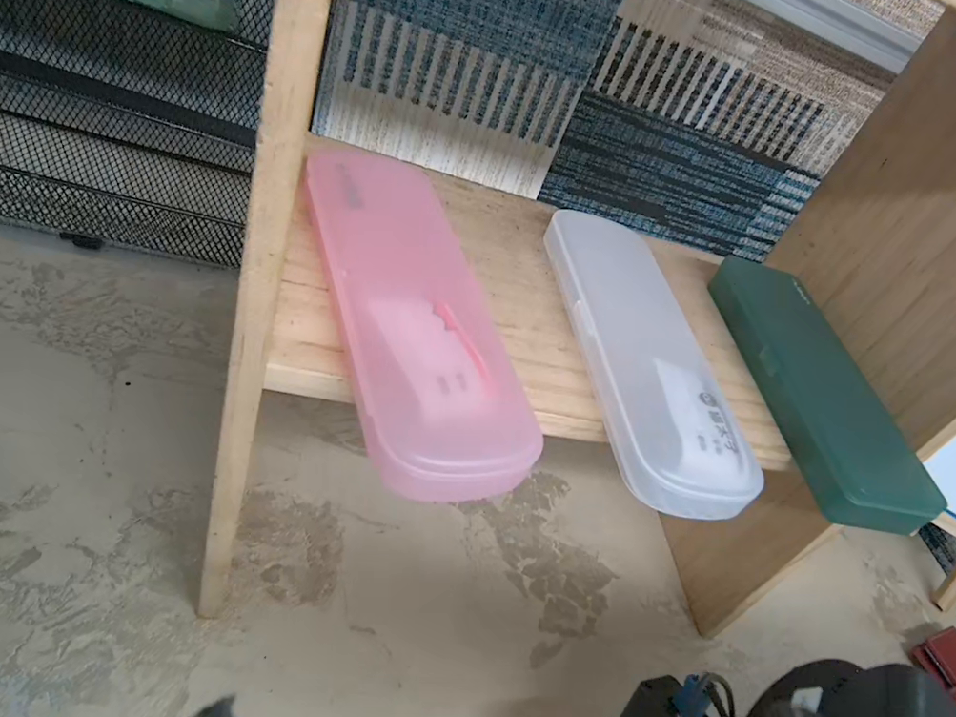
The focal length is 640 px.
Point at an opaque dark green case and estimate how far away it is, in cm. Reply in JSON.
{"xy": [875, 489], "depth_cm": 33.5}
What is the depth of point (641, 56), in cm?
57.6
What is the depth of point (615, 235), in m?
0.427
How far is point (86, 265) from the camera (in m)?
0.552
